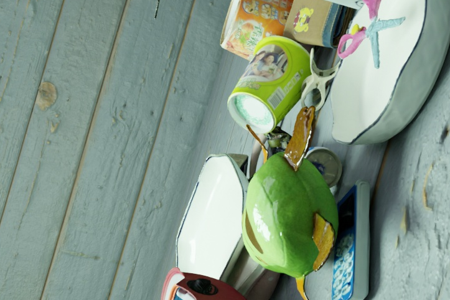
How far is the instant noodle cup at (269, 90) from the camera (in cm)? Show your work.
Edge pixels: (292, 40), (245, 128)
True span ≈ 15.2 cm
Span in pixels = sqrt((292 - 245)^2 + (128 - 40)^2) = 100 px
Focal length ≈ 570 px
Distance = focal length * true span / span in pixels = 570 * 15.2 / 100 = 86.6 cm
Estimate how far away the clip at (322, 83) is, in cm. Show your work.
Edge pixels: (313, 48), (317, 111)
True span ≈ 9.1 cm
Span in pixels = sqrt((317 - 313)^2 + (111 - 48)^2) = 63 px
Distance = focal length * true span / span in pixels = 570 * 9.1 / 63 = 82.3 cm
